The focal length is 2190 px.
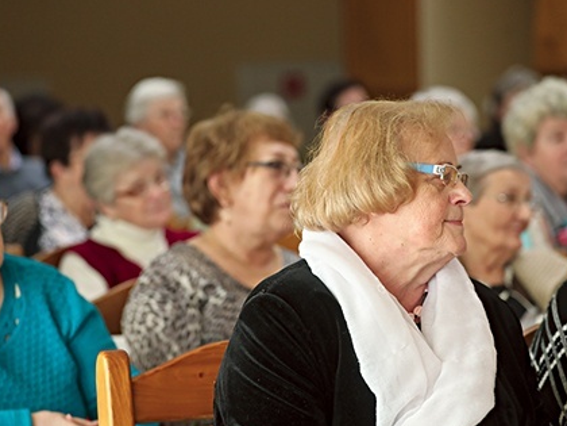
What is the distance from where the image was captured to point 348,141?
377cm

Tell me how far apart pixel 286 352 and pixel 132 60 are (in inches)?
630

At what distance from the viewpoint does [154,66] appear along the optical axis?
63.9 feet

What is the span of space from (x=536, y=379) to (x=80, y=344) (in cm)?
126

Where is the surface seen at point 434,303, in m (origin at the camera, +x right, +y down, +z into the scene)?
(0.27, 0.16, 3.88)

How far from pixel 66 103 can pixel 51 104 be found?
676 centimetres

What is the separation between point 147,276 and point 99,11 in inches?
548

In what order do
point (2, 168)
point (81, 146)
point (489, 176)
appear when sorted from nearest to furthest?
point (489, 176)
point (81, 146)
point (2, 168)

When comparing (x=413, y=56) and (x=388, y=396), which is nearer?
(x=388, y=396)

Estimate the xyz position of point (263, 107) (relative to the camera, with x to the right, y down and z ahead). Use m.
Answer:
(-0.13, -0.69, 14.31)

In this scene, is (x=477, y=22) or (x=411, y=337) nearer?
(x=411, y=337)

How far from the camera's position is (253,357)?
355cm

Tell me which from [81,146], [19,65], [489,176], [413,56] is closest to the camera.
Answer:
[489,176]

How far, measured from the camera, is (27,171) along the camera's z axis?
36.6ft

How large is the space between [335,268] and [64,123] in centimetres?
572

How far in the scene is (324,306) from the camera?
12.0ft

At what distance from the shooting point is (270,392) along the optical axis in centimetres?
352

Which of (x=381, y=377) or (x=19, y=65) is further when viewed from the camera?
(x=19, y=65)

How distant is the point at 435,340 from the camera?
3.79 meters

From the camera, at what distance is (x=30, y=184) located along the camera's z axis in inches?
432

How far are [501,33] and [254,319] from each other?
1320 centimetres

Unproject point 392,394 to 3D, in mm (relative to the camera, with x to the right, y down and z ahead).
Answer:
(178, 296, 3597)

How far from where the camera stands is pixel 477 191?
6.48 m
